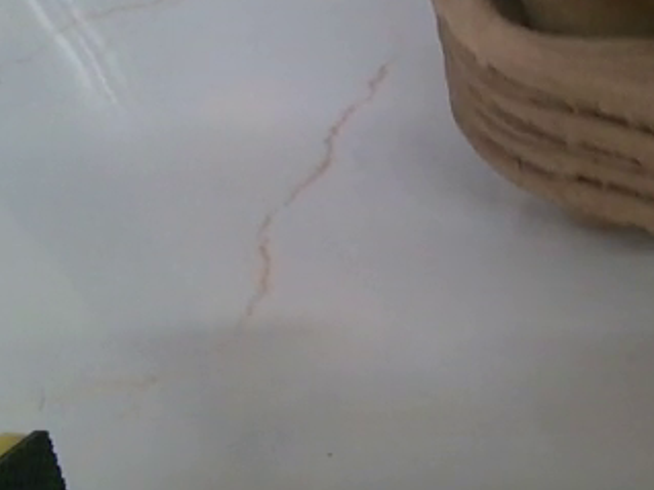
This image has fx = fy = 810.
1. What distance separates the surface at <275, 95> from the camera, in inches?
About 9.5 in
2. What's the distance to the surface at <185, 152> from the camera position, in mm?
About 237 mm
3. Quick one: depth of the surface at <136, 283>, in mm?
About 212 mm
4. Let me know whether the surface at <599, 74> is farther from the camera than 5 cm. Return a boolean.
True
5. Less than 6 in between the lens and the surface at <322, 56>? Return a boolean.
False
